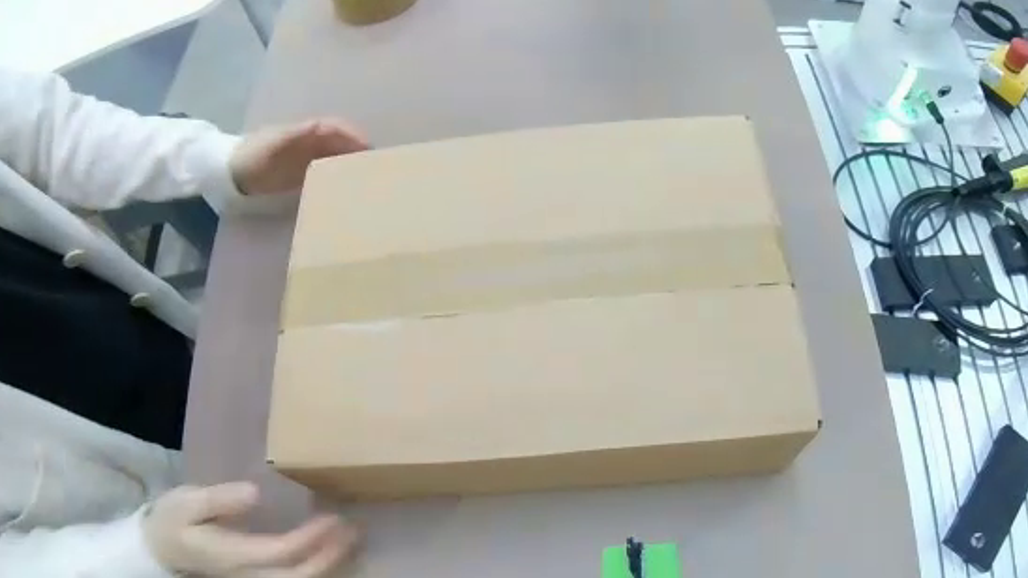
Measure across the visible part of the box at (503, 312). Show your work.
Physical size ≈ 34.5 cm
Edge pixels: (281, 329), (792, 290)
Apparent size = √((792 - 281)² + (329 - 290)²) = 512 px
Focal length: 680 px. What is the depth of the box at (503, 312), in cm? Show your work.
Distance = focal length · physical size / apparent size = 680 · 34.5 / 512 = 45.8 cm
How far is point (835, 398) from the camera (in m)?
0.507
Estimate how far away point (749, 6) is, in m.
0.667
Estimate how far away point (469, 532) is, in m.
0.489
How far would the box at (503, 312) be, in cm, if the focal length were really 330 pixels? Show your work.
Distance = focal length · physical size / apparent size = 330 · 34.5 / 512 = 22.2 cm
